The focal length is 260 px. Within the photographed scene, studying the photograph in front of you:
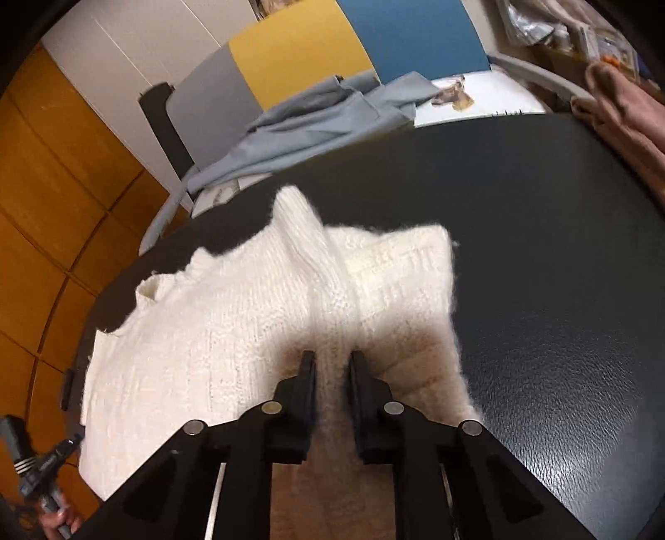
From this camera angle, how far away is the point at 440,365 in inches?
4.37

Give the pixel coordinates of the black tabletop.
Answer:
(561, 353)

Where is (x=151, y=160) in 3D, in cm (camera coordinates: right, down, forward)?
(-102.8, -73.5, 104.6)

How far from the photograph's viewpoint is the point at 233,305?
0.17 metres

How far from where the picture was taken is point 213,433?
66 millimetres

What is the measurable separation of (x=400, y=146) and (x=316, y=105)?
0.48 metres

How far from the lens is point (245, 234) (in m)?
0.28

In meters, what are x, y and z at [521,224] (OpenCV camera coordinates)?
(0.130, -0.045, 0.136)

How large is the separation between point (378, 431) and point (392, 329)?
0.198 feet

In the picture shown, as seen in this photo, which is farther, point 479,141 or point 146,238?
point 146,238

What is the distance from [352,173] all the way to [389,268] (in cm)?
15.0

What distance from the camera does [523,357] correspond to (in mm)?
100

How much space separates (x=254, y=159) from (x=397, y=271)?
2.045 feet

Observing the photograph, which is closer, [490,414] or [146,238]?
[490,414]

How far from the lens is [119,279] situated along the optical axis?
545 mm

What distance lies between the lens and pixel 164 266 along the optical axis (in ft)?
1.22

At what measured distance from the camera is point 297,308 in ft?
0.49

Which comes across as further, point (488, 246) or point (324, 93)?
point (324, 93)
